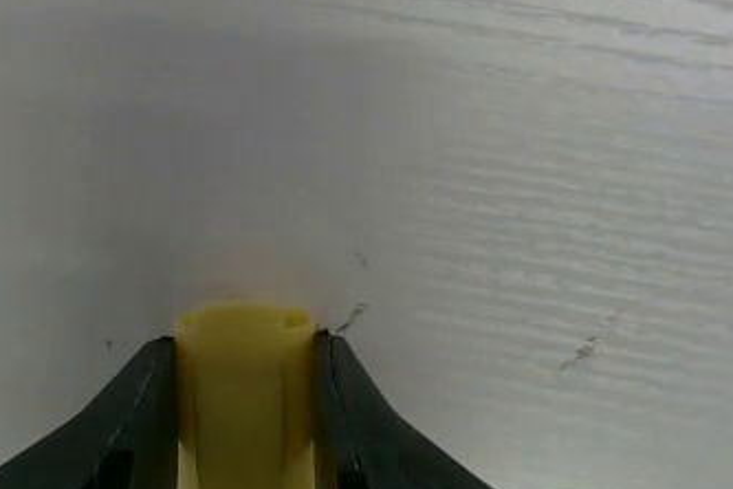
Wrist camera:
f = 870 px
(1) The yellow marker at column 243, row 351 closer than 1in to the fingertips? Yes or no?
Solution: Yes.
